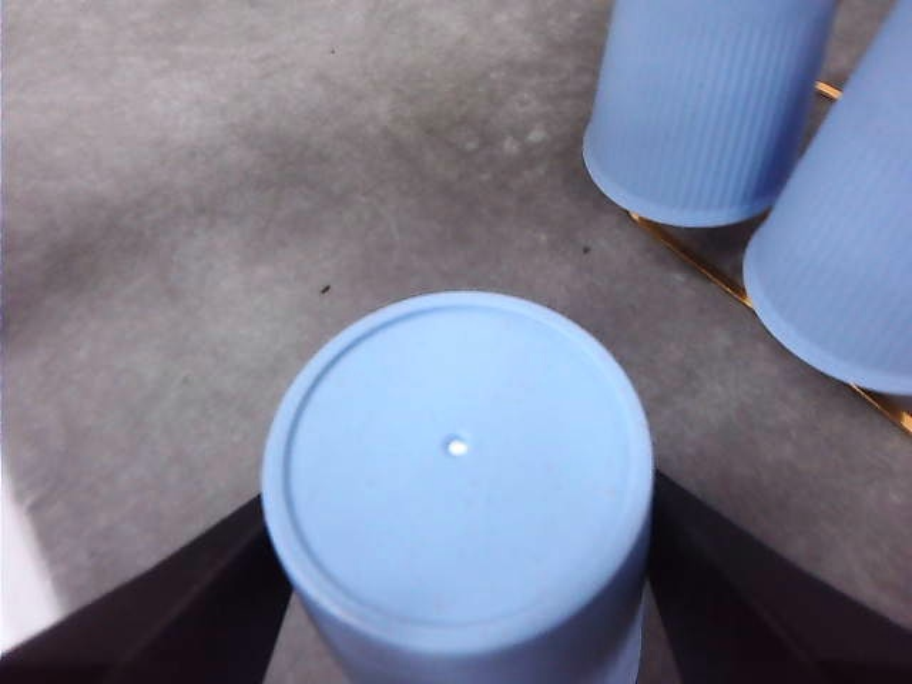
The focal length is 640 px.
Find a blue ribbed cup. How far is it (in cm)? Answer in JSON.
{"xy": [704, 93], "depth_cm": 20.1}
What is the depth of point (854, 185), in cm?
16.7
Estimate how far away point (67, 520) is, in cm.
25.4
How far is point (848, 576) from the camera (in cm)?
20.9
